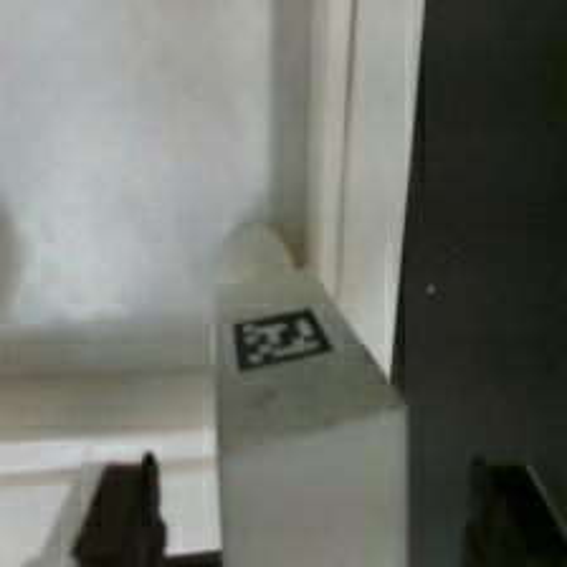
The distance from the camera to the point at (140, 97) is 13.6 cm.
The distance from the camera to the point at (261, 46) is 13.8 cm.
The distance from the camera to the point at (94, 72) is 13.3 cm.
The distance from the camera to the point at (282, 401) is 6.8 cm.
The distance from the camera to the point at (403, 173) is 12.7 cm.
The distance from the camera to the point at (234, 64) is 13.8 cm.
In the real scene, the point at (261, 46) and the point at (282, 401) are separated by 9.1 cm, point to point.
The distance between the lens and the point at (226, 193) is 14.7 cm.
